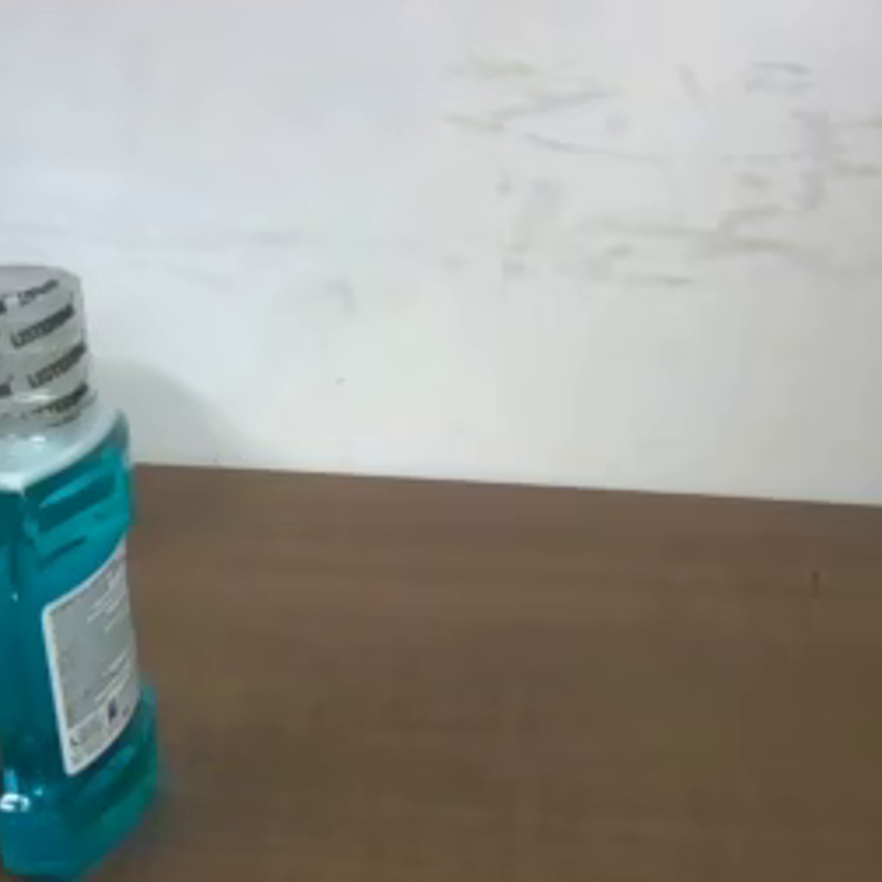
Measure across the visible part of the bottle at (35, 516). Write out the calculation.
Physical span ≈ 17.5 cm
Edges: (13, 269), (68, 875)
Apparent span = √((68 - 13)² + (875 - 269)²) = 608 px
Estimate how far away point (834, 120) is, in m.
0.530
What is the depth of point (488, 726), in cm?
43.0
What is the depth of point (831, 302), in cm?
57.1
